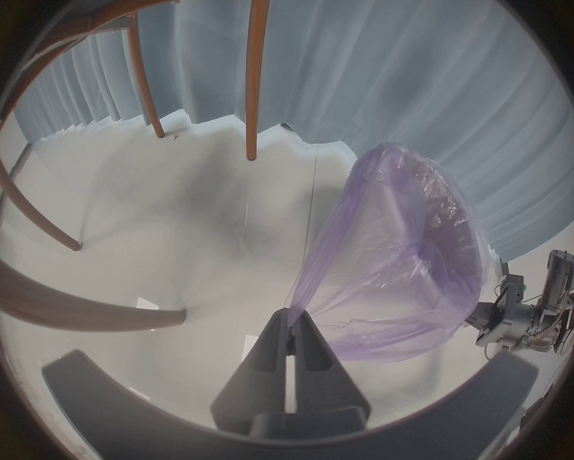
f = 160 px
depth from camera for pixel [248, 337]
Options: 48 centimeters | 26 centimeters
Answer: 26 centimeters
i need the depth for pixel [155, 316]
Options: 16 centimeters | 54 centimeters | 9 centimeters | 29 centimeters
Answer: 16 centimeters
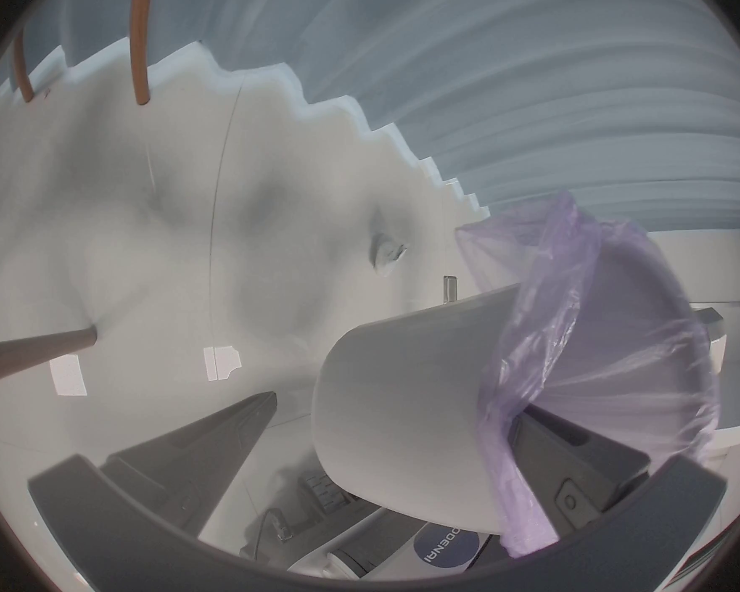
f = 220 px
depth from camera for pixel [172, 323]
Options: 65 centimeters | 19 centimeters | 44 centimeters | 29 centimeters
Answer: 29 centimeters
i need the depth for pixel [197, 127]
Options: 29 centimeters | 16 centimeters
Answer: 29 centimeters
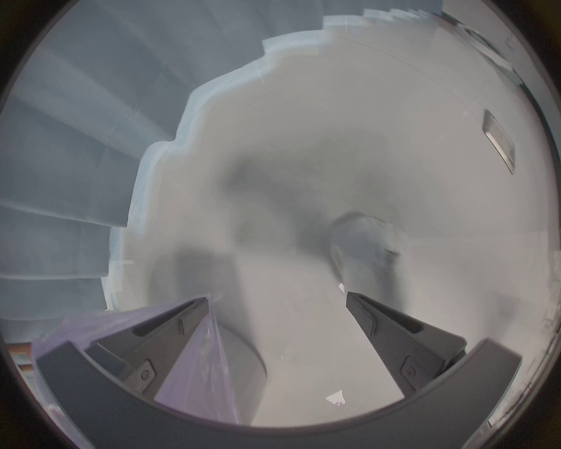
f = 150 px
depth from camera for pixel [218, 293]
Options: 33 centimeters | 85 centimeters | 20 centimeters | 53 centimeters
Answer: 20 centimeters
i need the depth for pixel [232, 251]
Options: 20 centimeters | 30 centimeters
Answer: 20 centimeters
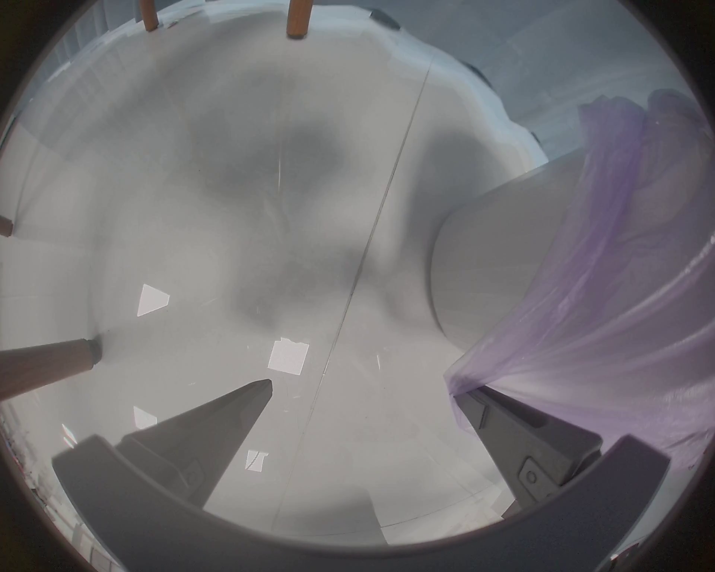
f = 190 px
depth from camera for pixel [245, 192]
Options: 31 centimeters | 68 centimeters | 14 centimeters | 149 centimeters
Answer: 14 centimeters
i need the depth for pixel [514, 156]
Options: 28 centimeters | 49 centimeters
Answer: 28 centimeters
